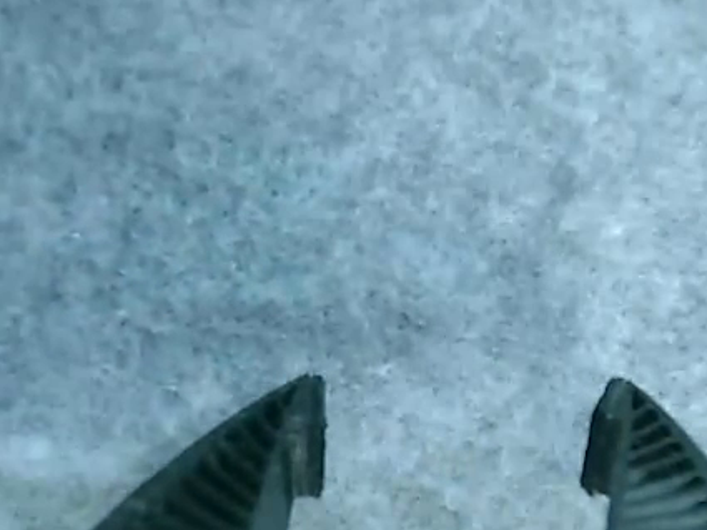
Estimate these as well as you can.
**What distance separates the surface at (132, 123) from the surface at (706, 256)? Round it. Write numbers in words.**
ten centimetres

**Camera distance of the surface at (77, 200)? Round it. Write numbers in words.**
twelve centimetres

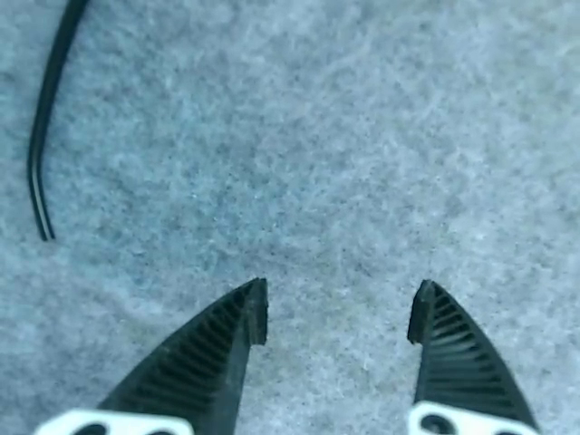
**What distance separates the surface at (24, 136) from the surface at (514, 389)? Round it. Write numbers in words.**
fourteen centimetres

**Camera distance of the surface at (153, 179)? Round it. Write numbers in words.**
twelve centimetres

